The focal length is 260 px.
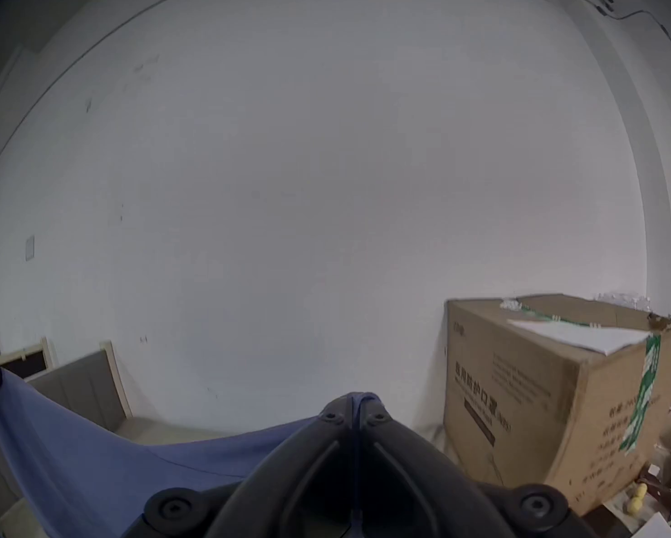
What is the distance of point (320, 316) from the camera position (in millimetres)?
871

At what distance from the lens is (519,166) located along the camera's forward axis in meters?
0.813

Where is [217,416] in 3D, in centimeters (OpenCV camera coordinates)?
(-51.3, 60.4, 89.8)

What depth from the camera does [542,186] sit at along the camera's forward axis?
2.652ft

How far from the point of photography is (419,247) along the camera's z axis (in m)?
0.848

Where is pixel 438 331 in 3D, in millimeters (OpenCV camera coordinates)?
(364, 217, 849)

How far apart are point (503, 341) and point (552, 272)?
2.138 feet

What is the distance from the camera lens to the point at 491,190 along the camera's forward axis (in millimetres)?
825

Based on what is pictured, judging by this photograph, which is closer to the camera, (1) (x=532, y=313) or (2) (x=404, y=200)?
(1) (x=532, y=313)

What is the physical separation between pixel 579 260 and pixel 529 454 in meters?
0.962

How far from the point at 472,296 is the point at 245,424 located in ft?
3.372

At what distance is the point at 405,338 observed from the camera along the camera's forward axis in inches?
33.69

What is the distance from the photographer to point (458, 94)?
82.1cm

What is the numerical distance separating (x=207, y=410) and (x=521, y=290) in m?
1.375

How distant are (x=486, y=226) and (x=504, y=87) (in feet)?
2.254

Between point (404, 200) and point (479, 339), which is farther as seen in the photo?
point (404, 200)

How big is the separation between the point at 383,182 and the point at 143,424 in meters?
1.479

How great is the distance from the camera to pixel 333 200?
86.2 cm

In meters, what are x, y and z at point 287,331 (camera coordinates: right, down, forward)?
(-0.171, 0.215, 0.878)

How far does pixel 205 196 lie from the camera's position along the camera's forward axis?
0.889 m
